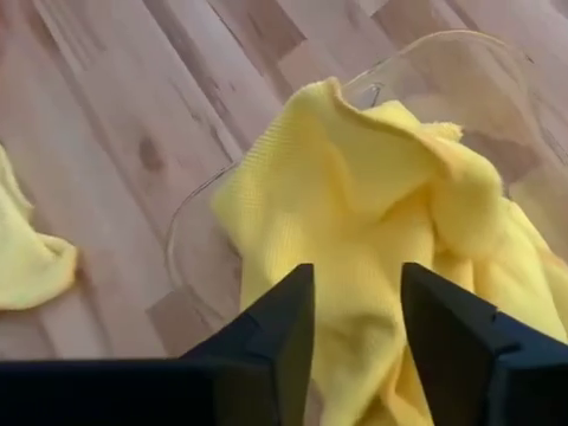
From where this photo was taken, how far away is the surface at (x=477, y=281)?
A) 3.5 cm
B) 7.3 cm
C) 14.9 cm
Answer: C) 14.9 cm
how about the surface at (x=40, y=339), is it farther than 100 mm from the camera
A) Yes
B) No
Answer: A) Yes
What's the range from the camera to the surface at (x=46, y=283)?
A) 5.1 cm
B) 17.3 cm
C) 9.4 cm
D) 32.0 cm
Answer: D) 32.0 cm
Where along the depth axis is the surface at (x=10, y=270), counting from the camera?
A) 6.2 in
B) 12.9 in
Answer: B) 12.9 in
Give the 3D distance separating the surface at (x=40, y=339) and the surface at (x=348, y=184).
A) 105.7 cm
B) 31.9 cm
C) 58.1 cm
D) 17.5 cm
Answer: B) 31.9 cm
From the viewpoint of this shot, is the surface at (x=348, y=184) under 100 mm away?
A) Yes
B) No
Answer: B) No
